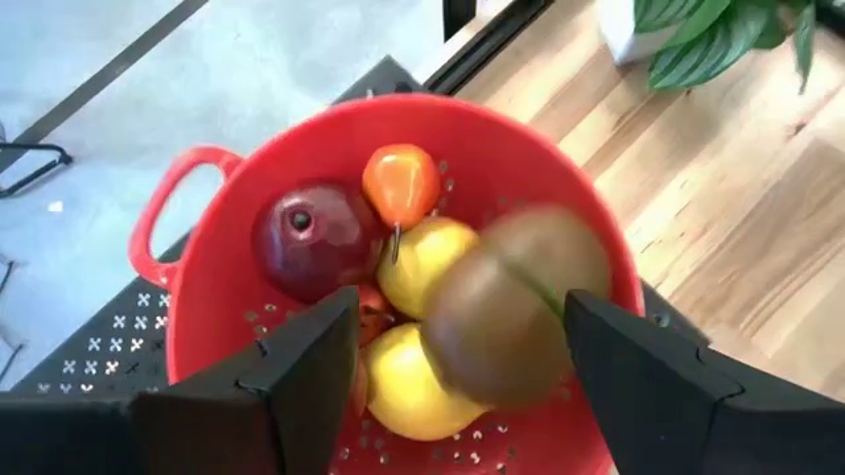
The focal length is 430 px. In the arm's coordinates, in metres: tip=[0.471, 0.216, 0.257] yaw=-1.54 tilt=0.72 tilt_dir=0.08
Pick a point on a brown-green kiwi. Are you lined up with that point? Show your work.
Brown-green kiwi: at (514, 323)
Spot straight below the gripper: (462, 331)
Offset right in the picture ≈ 0.016 m
Offset up in the picture ≈ 0.002 m
Picture right, in the arm's axes = (cos(yaw), sin(yaw)) = (cos(-1.54), sin(-1.54)) = (0.031, -1.000)
Picture up, in the arm's axes = (-sin(yaw), cos(yaw)) = (1.000, 0.031)
Move = offset right × picture right + offset up × picture up = 0.016 × (0.031, -1.000) + 0.002 × (1.000, 0.031) = (0.002, -0.016) m
Goal = tip + move = (0.471, 0.216) + (0.002, -0.016) = (0.473, 0.200) m
Distance to move = √(0.002² + (-0.016)²) = 0.016 m
Lined up (within 0.02 m)? 0.016 < 0.02, so yes
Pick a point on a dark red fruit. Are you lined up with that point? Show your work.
Dark red fruit: at (314, 238)
Spot straight below the gripper: (462, 331)
Offset right in the picture ≈ -0.048 m
Offset up in the picture ≈ 0.031 m
Picture right, in the arm's axes = (cos(yaw), sin(yaw)) = (cos(-1.54), sin(-1.54)) = (0.031, -1.000)
Picture up, in the arm's axes = (-sin(yaw), cos(yaw)) = (1.000, 0.031)
Move = offset right × picture right + offset up × picture up = -0.048 × (0.031, -1.000) + 0.031 × (1.000, 0.031) = (0.030, 0.049) m
Goal = tip + move = (0.471, 0.216) + (0.030, 0.049) = (0.501, 0.265) m
Distance to move = √(0.030² + 0.049²) = 0.057 m
Lined up (within 0.02 m)? 0.057 ≥ 0.02, so no
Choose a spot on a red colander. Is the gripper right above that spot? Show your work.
Red colander: at (198, 285)
Spot straight below the gripper: (462, 331)
Offset right in the picture ≈ -0.091 m
Offset up in the picture ≈ 0.018 m
Picture right, in the arm's axes = (cos(yaw), sin(yaw)) = (cos(-1.54), sin(-1.54)) = (0.031, -1.000)
Picture up, in the arm's axes = (-sin(yaw), cos(yaw)) = (1.000, 0.031)
Move = offset right × picture right + offset up × picture up = -0.091 × (0.031, -1.000) + 0.018 × (1.000, 0.031) = (0.015, 0.092) m
Goal = tip + move = (0.471, 0.216) + (0.015, 0.092) = (0.486, 0.308) m
Distance to move = √(0.015² + 0.092²) = 0.093 m
Lined up (within 0.02 m)? 0.093 ≥ 0.02, so no
